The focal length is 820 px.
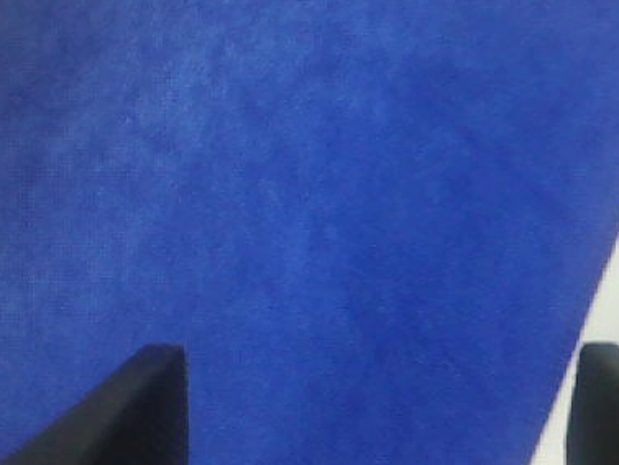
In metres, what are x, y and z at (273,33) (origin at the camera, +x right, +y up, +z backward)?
(-0.015, 0.085, -0.348)

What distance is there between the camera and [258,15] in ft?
1.153

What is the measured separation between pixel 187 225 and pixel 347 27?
10.8 centimetres

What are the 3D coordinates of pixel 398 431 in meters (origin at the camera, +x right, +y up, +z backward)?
(0.034, -0.075, -0.316)

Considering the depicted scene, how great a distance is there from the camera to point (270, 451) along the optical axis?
33.4 centimetres

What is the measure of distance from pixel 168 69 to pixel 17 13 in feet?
0.288

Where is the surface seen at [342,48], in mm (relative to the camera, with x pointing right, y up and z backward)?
(13, 76, -336)

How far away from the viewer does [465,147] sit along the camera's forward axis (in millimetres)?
314

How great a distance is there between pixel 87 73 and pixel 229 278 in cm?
11.8

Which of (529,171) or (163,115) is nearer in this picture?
(529,171)

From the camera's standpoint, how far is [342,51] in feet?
1.102

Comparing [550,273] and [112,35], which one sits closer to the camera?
[550,273]

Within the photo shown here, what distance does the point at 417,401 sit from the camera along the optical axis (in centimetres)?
31.4

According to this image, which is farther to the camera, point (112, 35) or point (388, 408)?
point (112, 35)

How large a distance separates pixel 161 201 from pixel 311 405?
0.109 m

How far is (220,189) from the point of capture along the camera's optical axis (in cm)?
35.1

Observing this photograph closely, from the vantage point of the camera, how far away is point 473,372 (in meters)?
0.306

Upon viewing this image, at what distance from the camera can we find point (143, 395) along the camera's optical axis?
0.335ft

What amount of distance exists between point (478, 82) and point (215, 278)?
0.135 meters

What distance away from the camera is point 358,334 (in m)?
0.324

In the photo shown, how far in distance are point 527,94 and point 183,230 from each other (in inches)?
6.08
